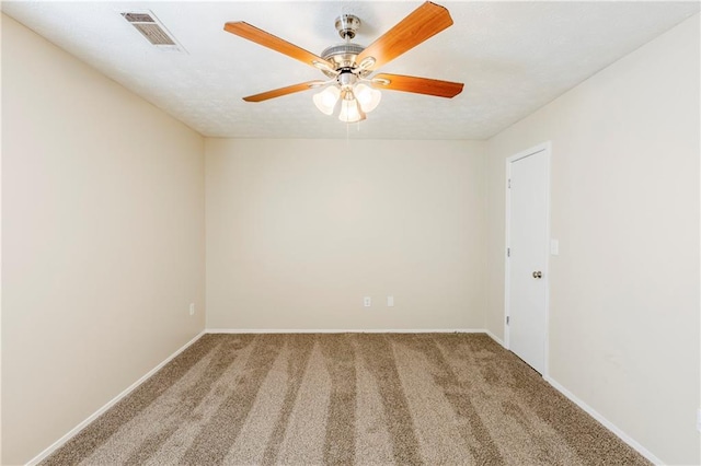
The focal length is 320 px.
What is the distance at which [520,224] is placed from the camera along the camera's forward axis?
321 centimetres

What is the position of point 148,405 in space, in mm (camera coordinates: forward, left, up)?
(2379, 1512, -1291)

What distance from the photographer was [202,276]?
12.6ft

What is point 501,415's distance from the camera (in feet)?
7.36

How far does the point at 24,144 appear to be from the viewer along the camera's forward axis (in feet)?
5.64

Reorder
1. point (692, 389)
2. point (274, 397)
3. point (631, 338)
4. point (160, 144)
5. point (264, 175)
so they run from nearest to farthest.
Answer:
point (692, 389) < point (631, 338) < point (274, 397) < point (160, 144) < point (264, 175)

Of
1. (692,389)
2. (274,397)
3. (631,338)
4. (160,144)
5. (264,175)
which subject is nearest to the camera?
(692,389)

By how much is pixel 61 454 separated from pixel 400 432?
6.68ft

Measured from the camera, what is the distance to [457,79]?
7.44 ft

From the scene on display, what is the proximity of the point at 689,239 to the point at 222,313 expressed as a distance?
4170 millimetres

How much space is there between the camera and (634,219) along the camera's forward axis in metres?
1.93

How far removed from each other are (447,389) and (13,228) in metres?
3.02

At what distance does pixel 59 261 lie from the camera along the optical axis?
1934 mm

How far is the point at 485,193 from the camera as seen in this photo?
157 inches

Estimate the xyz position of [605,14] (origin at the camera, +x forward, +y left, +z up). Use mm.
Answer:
(1574, -1261, 1082)

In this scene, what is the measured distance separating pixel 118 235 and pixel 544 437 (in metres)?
3.30

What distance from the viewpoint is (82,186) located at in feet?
6.89

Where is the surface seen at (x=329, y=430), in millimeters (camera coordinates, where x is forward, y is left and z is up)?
(2090, 140, -1300)

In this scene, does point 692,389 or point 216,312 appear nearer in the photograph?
point 692,389

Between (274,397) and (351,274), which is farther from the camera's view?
(351,274)

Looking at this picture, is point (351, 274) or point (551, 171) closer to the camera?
point (551, 171)

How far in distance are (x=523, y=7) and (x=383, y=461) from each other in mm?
2488

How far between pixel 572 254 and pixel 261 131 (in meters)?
3.24
